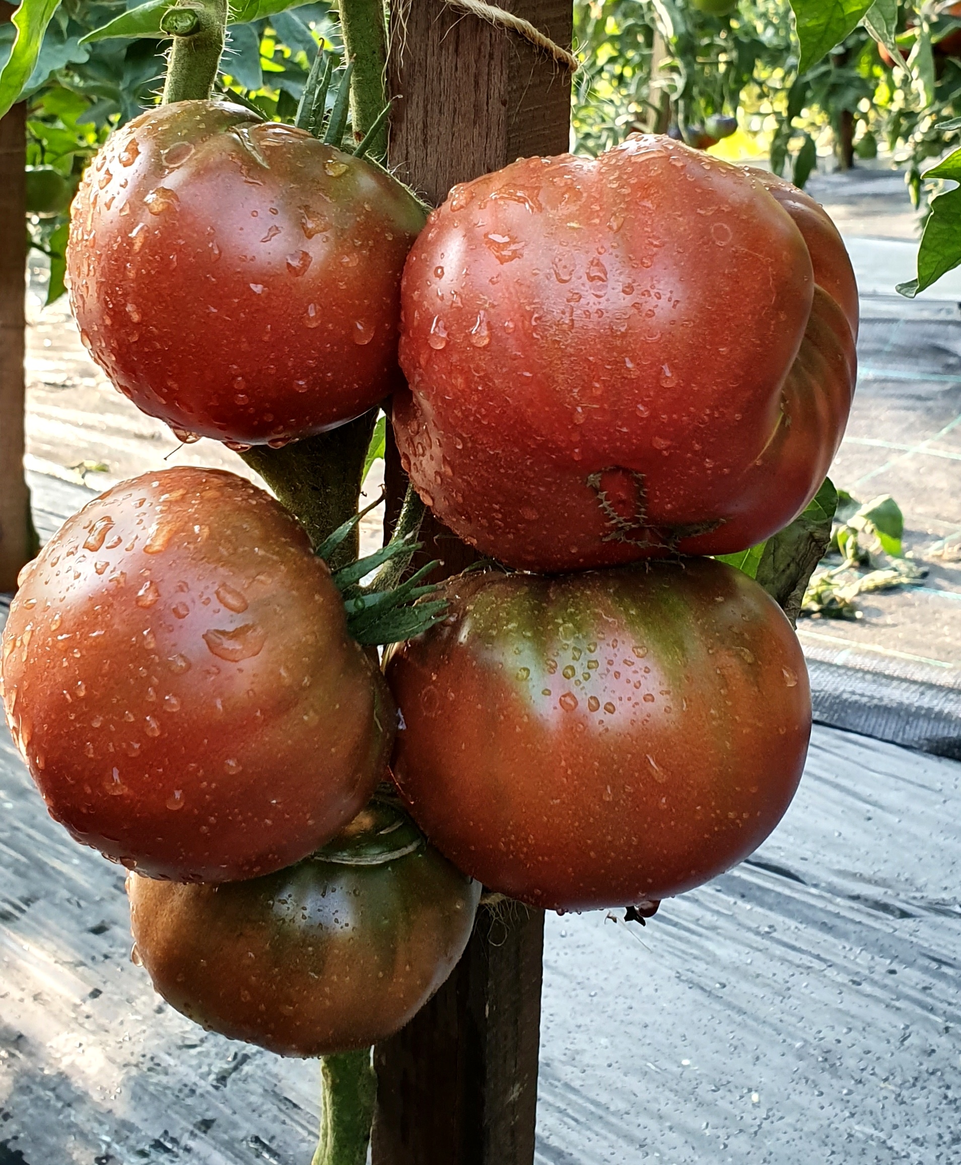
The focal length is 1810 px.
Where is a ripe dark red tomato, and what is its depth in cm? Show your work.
Location: (624, 357)
Edge pixels: (394, 416), (855, 297)
Size in the image = √((855 - 394)² + (416 - 297)²) = 476 px
Physical size ≈ 10.0 cm
Distance from the camera = focal length · physical size / size in the image = 1810 · 10.0 / 476 = 38.0 cm
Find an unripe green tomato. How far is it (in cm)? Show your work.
Location: (312, 940)
Edge pixels: (151, 972), (477, 905)
Size in the image = √((477 - 151)² + (972 - 905)²) = 333 px
Physical size ≈ 8.1 cm
Distance from the camera = focal length · physical size / size in the image = 1810 · 8.1 / 333 = 44.0 cm
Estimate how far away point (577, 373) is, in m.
0.373
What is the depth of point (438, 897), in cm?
45.1
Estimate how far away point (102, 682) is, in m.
0.381
